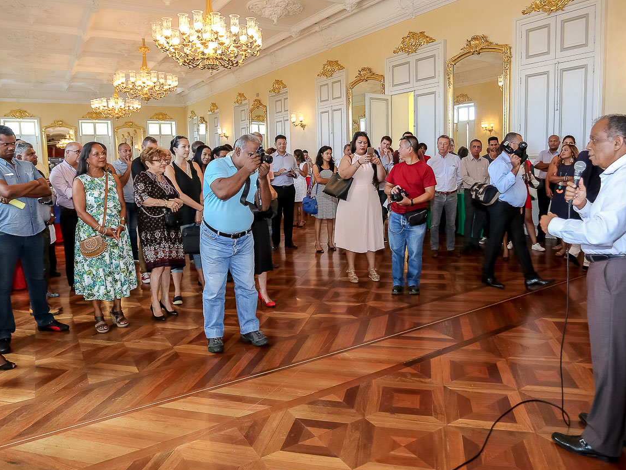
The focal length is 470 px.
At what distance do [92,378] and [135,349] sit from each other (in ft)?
1.54

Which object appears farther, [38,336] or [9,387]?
[38,336]

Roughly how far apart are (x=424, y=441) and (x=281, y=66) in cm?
1147

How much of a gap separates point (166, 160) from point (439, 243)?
15.1ft

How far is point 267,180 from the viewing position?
11.6 feet

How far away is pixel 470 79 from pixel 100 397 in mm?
7128

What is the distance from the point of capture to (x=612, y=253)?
1.88 m

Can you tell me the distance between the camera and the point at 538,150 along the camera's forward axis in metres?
6.93

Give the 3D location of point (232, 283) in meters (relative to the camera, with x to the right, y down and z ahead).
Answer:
(-0.89, 0.53, 5.09)

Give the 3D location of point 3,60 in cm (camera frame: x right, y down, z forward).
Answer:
(-847, -476, 1243)

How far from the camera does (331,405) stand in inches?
96.7

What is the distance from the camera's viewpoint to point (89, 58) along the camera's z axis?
12.5m

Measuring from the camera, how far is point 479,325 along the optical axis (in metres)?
3.61

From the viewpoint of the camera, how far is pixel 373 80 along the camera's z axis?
30.9 feet

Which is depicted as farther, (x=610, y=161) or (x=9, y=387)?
(x=9, y=387)

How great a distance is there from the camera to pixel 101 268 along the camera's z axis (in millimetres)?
3500

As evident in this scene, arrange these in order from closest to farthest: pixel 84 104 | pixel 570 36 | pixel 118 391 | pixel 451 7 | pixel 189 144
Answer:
pixel 118 391 → pixel 189 144 → pixel 570 36 → pixel 451 7 → pixel 84 104

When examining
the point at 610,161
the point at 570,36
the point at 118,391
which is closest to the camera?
the point at 610,161

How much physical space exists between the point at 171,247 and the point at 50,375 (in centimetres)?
133

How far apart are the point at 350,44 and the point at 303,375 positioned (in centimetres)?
863

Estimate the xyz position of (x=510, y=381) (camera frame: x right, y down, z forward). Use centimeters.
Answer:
(110, 82, 271)

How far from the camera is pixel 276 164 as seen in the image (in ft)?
23.9

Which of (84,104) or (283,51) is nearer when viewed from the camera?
(283,51)
